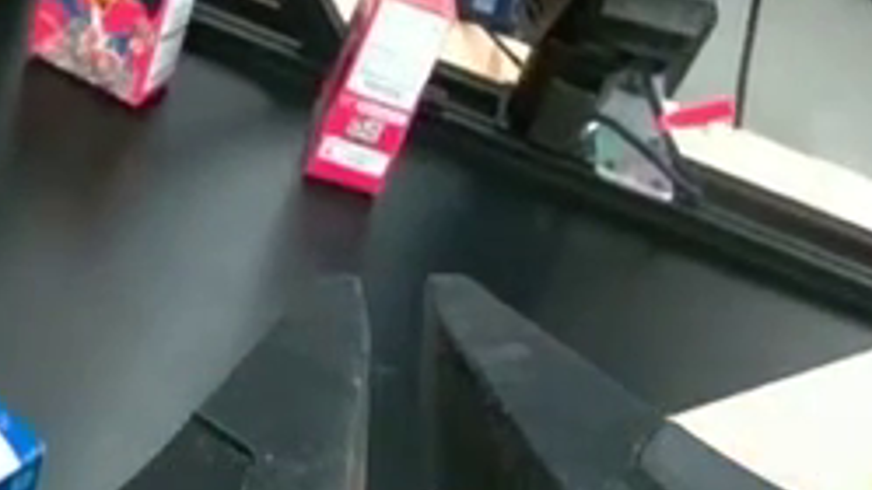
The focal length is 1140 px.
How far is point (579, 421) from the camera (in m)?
0.074
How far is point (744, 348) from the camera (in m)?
0.619
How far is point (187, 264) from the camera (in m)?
0.541
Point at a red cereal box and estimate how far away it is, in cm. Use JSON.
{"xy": [404, 15], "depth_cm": 56.9}
